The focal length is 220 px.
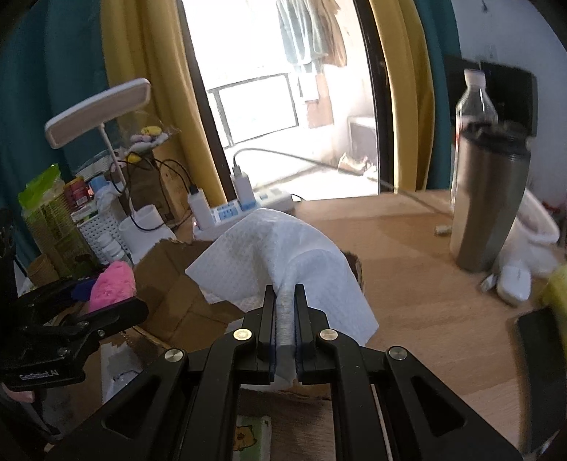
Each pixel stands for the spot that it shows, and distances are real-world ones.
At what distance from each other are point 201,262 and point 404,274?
0.711 feet

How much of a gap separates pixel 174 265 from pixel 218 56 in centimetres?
193.5

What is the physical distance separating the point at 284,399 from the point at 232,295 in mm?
106

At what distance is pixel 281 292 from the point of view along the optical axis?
0.355ft

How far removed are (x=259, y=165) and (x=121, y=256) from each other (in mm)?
1817

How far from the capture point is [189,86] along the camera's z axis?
42.4 cm

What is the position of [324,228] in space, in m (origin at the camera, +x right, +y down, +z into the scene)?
(0.062, -0.003, 0.342)

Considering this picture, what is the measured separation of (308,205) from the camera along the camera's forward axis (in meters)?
0.409

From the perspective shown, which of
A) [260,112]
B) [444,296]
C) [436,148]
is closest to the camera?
[444,296]

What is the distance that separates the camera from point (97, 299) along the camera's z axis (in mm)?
104

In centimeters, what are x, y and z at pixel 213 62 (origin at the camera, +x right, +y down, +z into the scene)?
(-59.5, -143.8, 146.2)

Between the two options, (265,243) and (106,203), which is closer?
(265,243)

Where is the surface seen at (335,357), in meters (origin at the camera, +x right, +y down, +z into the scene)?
(0.018, 0.043, 0.066)

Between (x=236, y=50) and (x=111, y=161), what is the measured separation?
1.616 metres

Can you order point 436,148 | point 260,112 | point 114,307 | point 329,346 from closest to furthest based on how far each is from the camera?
point 329,346 < point 114,307 < point 436,148 < point 260,112

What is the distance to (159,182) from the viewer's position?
41.3 cm

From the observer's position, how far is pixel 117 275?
0.133 m

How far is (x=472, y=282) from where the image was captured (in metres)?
0.187

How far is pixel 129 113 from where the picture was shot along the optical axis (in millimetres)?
404

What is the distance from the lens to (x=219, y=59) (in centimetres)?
144.2

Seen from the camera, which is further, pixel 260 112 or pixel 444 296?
pixel 260 112

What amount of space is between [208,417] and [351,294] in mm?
109
